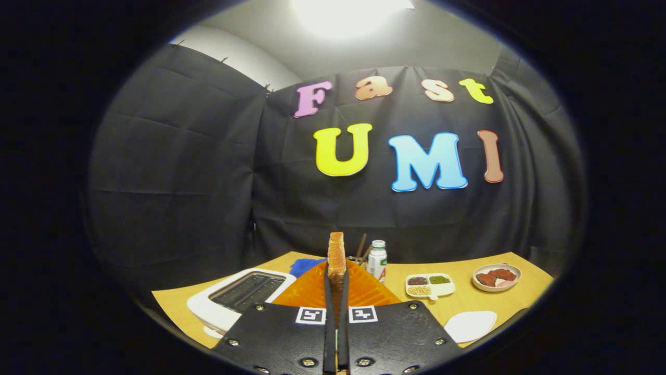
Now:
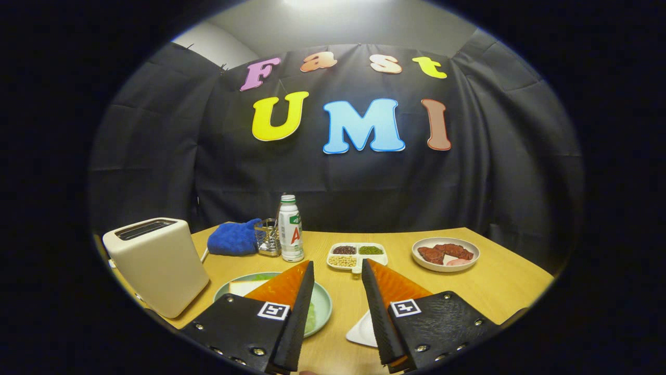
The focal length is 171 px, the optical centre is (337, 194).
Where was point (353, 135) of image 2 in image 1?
[420, 173]
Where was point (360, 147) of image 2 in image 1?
[427, 185]
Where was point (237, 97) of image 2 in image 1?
[292, 124]
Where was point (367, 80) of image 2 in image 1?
[425, 111]
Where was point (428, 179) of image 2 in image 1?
[484, 211]
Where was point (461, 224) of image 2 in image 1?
[508, 249]
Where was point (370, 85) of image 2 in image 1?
[428, 116]
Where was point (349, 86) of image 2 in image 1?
[409, 118]
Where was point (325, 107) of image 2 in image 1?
[390, 142]
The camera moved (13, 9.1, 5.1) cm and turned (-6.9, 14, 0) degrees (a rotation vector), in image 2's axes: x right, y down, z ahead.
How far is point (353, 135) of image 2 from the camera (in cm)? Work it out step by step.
Match in image 1: (420, 173)
Lens distortion: too large to triangulate
Estimated depth ≈ 71.9 cm
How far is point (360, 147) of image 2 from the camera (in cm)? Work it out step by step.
Match in image 1: (427, 185)
Lens distortion: too large to triangulate
Estimated depth ≈ 71.8 cm
